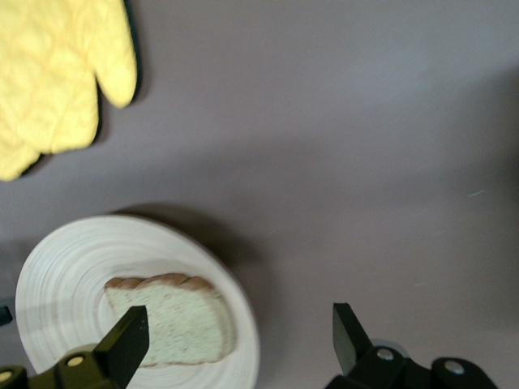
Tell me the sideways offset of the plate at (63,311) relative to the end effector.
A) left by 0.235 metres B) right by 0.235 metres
A
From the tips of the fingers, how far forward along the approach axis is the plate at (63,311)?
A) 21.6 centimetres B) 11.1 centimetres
A
